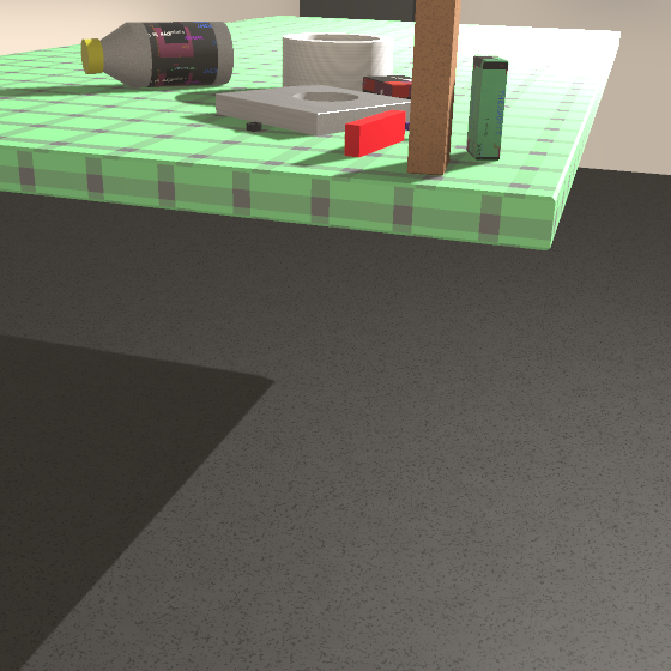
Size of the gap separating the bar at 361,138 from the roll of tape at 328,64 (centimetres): 17.9
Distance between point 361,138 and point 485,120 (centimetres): 7.7
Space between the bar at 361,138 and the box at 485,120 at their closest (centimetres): 4.9
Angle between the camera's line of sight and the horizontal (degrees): 23
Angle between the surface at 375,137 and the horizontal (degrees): 90
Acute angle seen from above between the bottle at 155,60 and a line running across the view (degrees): 27
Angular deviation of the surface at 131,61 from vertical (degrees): 5
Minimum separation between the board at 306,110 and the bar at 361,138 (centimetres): 3.9
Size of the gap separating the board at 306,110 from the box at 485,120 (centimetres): 9.8
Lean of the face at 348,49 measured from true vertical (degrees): 0
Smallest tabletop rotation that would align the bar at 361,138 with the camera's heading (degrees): 28
